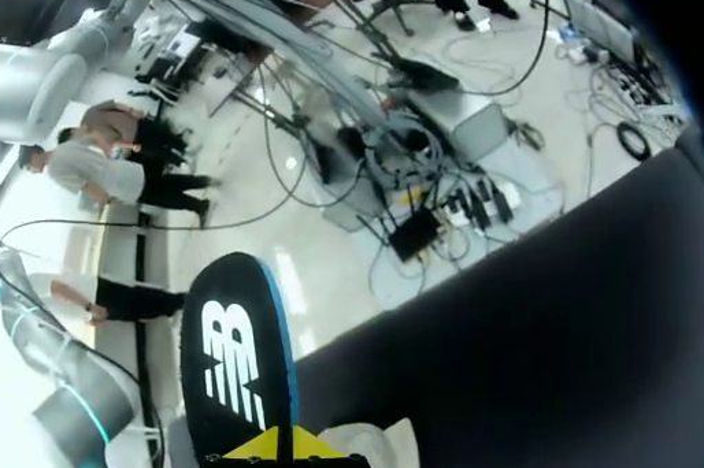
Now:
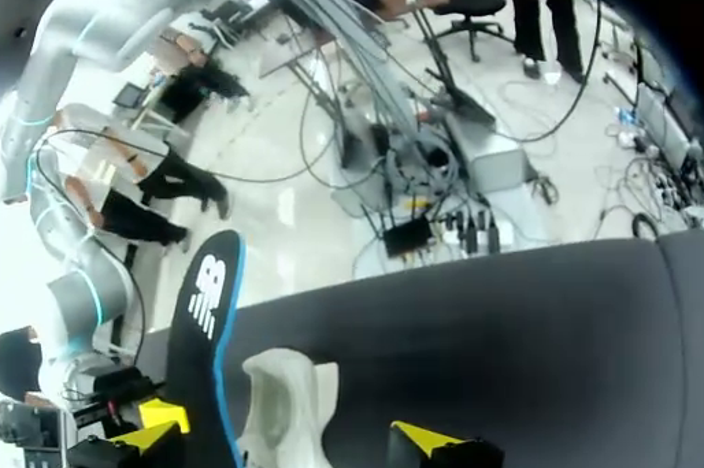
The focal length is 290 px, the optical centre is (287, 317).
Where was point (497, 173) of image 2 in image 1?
[480, 135]
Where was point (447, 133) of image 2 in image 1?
[415, 112]
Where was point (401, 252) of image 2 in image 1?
[414, 252]
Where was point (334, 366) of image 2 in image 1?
[406, 421]
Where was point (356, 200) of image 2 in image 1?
[350, 212]
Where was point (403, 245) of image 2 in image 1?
[413, 244]
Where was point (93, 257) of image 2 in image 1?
[79, 365]
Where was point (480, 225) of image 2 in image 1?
[483, 195]
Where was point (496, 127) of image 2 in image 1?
[462, 87]
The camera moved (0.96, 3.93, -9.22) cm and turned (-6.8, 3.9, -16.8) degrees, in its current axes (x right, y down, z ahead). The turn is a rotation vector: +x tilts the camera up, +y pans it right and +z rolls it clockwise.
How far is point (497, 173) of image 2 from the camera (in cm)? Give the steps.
In image 1: (480, 135)
Lens distortion: too large to triangulate
Depth by eye ≈ 72.8 cm
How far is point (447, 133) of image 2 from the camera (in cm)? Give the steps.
In image 1: (415, 112)
Lens distortion: too large to triangulate
Depth by eye ≈ 81.6 cm
